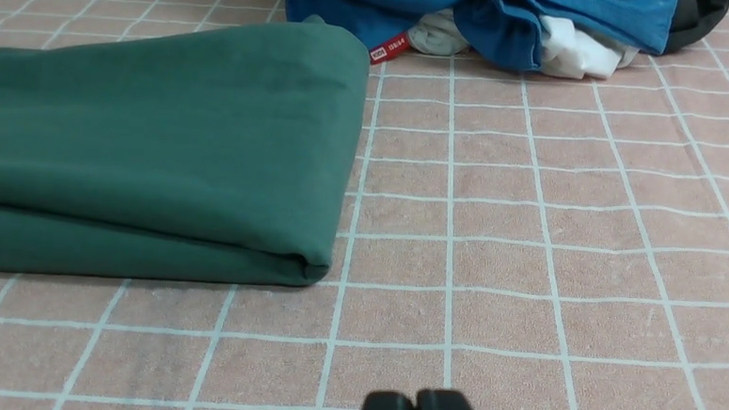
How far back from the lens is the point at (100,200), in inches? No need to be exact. Roughly 15 inches from the viewpoint.
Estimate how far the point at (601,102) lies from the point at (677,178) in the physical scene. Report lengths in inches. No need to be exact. roughly 4 inches
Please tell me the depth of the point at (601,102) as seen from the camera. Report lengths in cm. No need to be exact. The point at (601,102) sits about 55 centimetres away.
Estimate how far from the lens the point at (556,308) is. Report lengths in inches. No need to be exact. 14 inches.
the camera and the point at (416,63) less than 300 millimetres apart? No.
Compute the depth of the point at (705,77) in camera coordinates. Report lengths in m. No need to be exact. Its depth is about 0.59 metres.
